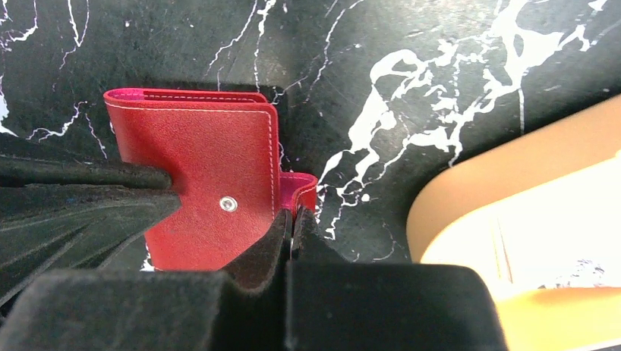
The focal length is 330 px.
Query: Farther one, the spot at pixel [449, 254] or the spot at pixel [300, 50]? Answer in a sentence.
Result: Between the spot at pixel [449, 254] and the spot at pixel [300, 50], the object deeper in the scene is the spot at pixel [449, 254].
Query: Give me the range from the camera to the spot at pixel [217, 230]. Answer in a sentence.
Result: The camera sees the spot at pixel [217, 230] at a depth of 0.171 metres.
Query: What's the depth to the spot at pixel [250, 278]? Tell me briefly.
Result: The depth of the spot at pixel [250, 278] is 0.039 metres.
Query: Check whether the distance from the camera to the spot at pixel [133, 184] is below 0.3 metres.
Result: yes
Query: Find the depth of the spot at pixel [266, 44]. Answer in a sentence.
Result: Seen from the camera, the spot at pixel [266, 44] lies at a depth of 0.140 metres.
Query: How far does the camera sit from the spot at pixel [137, 153]? Answer in a sentence.
Result: Measured from the camera, the spot at pixel [137, 153] is 0.153 metres away.
Query: Find the distance between the spot at pixel [250, 278] and the spot at pixel [137, 153]. Answer in a sentence.
Result: From the spot at pixel [250, 278] to the spot at pixel [137, 153] it is 0.138 metres.
